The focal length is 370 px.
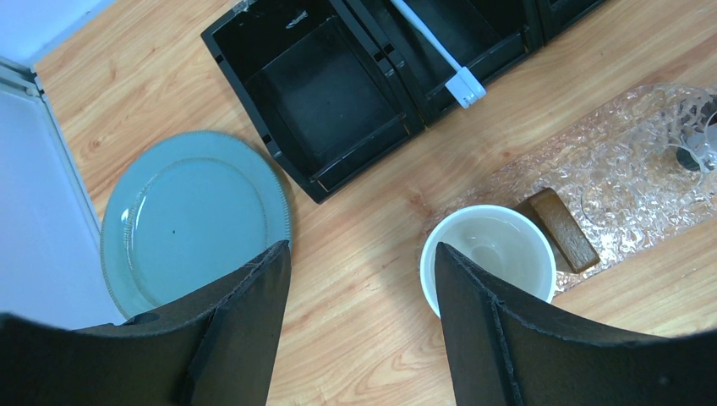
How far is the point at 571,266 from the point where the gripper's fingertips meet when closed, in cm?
16.7

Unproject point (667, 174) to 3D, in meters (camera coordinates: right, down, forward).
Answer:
(0.255, -0.027, 0.304)

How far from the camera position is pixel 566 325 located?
0.238ft

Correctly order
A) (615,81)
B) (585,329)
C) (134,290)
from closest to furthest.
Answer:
(585,329) → (615,81) → (134,290)

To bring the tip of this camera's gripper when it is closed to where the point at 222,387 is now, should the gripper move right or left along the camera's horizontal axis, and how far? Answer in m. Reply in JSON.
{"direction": "left", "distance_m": 0.029}

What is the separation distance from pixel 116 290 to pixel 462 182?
37.8cm

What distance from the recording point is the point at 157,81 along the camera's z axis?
0.43m

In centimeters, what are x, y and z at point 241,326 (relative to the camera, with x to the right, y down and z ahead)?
(-3.0, 2.9, 8.7)

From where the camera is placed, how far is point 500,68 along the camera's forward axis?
315mm

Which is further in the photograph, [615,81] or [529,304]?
[615,81]

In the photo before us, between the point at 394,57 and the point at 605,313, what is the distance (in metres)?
0.28

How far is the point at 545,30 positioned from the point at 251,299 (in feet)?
1.06

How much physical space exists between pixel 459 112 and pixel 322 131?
0.14m

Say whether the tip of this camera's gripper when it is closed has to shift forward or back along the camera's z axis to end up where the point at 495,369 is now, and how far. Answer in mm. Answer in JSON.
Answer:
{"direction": "back", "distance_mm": 68}

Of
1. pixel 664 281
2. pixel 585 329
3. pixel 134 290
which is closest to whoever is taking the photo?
pixel 585 329

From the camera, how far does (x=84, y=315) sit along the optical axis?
40.1cm

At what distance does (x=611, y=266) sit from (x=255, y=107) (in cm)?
33.2

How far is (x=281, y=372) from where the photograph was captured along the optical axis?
35.9 centimetres

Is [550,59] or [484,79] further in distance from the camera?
[550,59]

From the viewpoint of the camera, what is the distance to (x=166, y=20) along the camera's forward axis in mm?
435

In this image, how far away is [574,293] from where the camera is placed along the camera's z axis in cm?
31.2

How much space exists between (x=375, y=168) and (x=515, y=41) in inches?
6.43

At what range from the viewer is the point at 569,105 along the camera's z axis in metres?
0.33

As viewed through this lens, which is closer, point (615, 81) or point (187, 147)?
point (615, 81)

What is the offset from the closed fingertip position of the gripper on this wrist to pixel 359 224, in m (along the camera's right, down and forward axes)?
(-0.004, 0.000, 0.209)

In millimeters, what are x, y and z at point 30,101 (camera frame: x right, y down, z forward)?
(-460, -144, 497)

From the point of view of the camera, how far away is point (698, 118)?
0.994 ft
